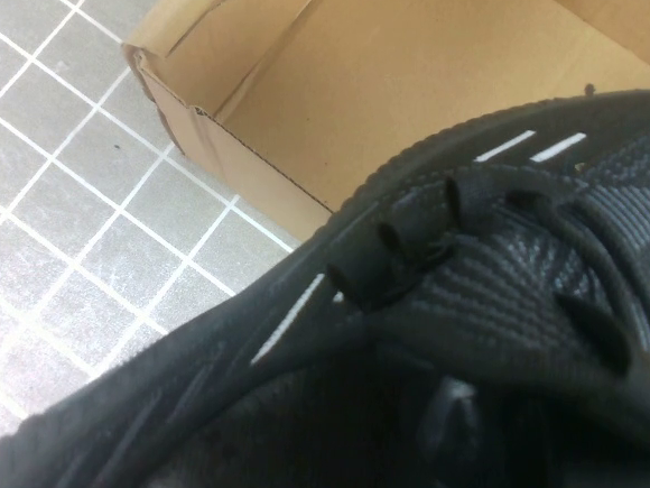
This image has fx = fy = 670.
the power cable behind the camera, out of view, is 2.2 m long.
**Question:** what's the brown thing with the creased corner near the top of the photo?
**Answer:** a cardboard box

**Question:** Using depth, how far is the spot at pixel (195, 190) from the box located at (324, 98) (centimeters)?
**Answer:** approx. 9.1 cm

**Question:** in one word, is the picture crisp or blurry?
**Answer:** blurry

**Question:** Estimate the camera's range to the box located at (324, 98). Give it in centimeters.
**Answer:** approx. 38.8 cm

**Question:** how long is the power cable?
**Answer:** 2.2 m

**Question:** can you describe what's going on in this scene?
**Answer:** a black, ridged object with a few white stripes fills the lower and right side of the view, very close to the camera. behind it is an open brown cardboard box, and to the left there's a grey surface marked with a grid of white lines.

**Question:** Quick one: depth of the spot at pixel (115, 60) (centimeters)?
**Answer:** approx. 39.5 cm

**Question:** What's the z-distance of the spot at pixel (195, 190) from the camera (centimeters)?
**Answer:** approx. 38.3 cm

